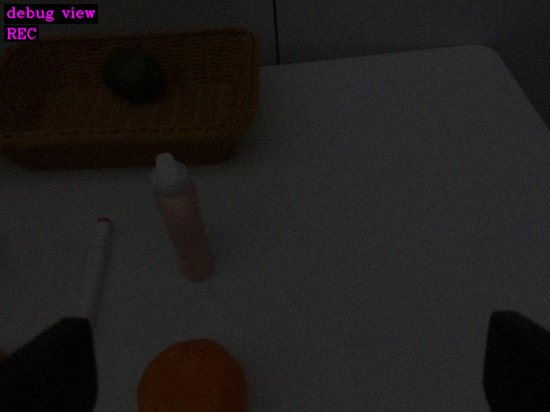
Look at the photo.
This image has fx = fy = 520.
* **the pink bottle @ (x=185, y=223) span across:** 0.03 meters
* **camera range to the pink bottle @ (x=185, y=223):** 0.38 meters
